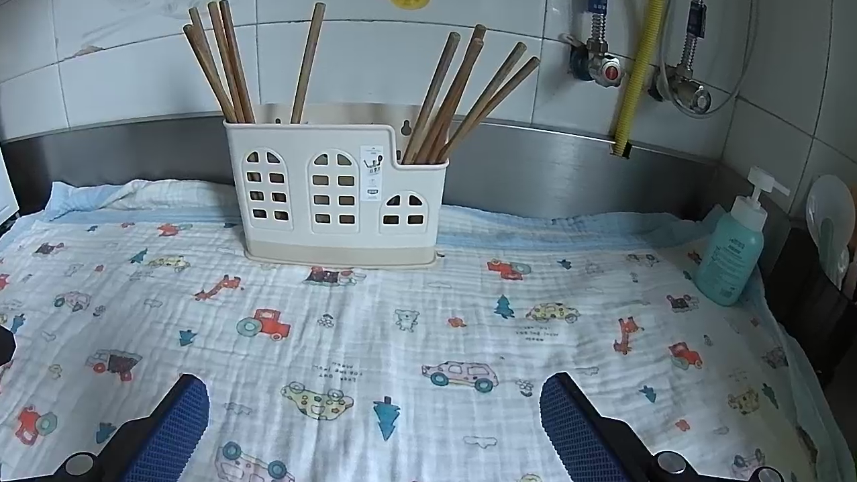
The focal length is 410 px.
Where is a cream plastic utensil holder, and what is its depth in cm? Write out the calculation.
Pixel: (325, 191)
Endpoints: (236, 185), (443, 185)
Apparent size = 443 - 236 = 207 px
Actual size ~ 18.5 cm
Distance from the camera = focal length * actual size / apparent size = 410 * 18.5 / 207 = 36.6 cm
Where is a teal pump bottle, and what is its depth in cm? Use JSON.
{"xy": [717, 273], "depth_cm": 34.6}
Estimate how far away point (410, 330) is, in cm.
32.8
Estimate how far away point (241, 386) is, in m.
0.28
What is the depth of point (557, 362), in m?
0.30
